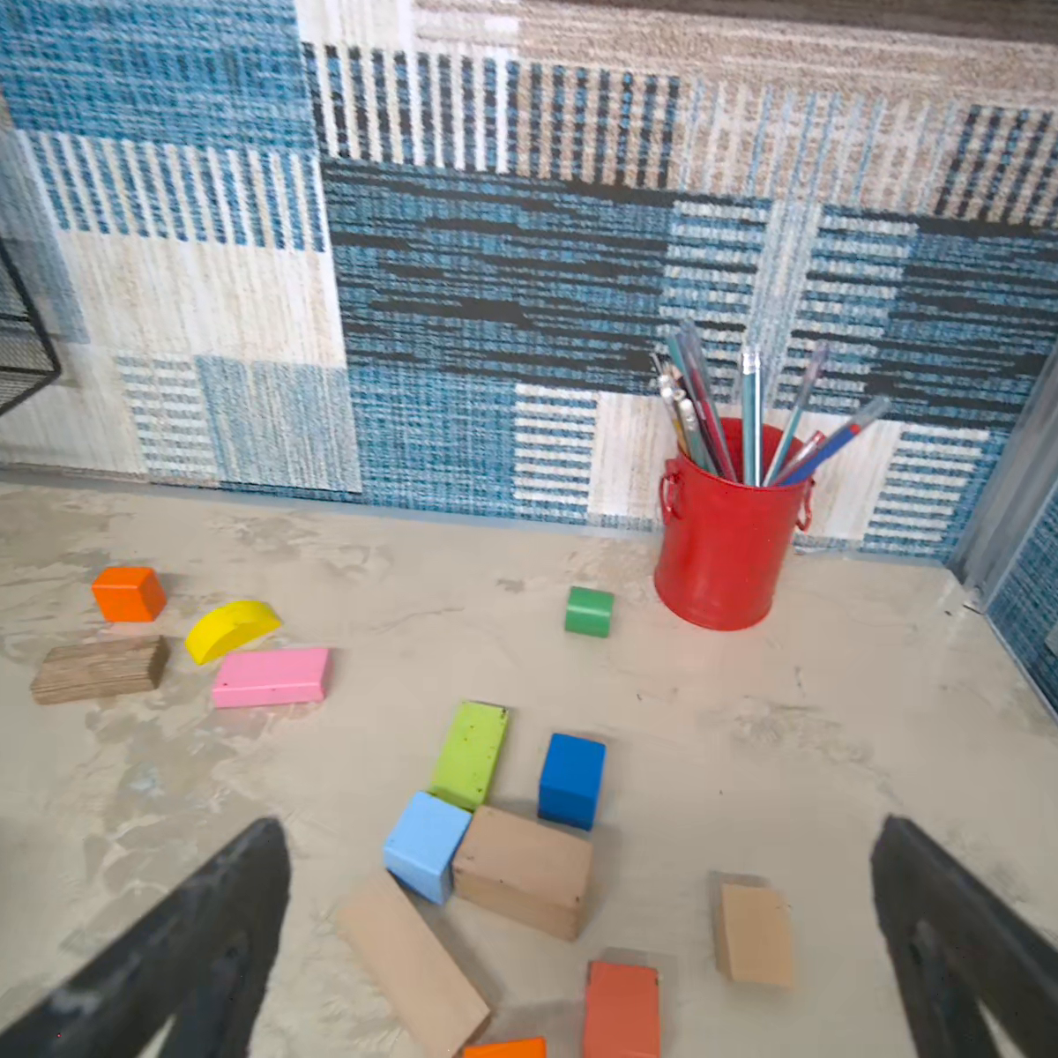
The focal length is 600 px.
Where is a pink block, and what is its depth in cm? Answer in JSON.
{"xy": [260, 677], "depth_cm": 35.0}
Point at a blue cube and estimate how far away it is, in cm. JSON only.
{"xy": [425, 839], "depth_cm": 26.9}
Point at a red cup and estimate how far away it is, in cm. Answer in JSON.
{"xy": [730, 523], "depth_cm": 38.7}
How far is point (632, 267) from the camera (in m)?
0.444
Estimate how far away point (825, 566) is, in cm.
50.3
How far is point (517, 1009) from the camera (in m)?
0.248
